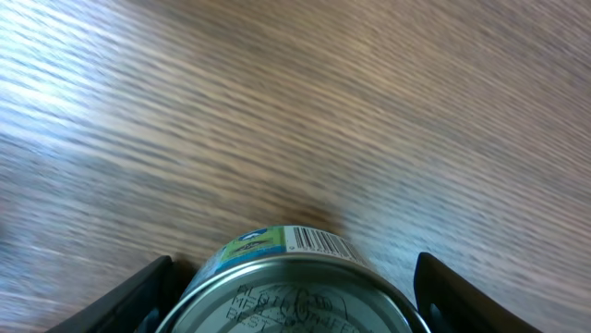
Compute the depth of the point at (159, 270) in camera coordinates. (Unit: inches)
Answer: Looks like 3.3 inches.
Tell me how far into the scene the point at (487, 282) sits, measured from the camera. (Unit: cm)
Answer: It's 13.8 centimetres away.
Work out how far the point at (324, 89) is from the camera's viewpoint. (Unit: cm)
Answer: Estimated at 11.7 centimetres.
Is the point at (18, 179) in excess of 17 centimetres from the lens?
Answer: No
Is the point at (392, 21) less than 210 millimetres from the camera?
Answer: Yes
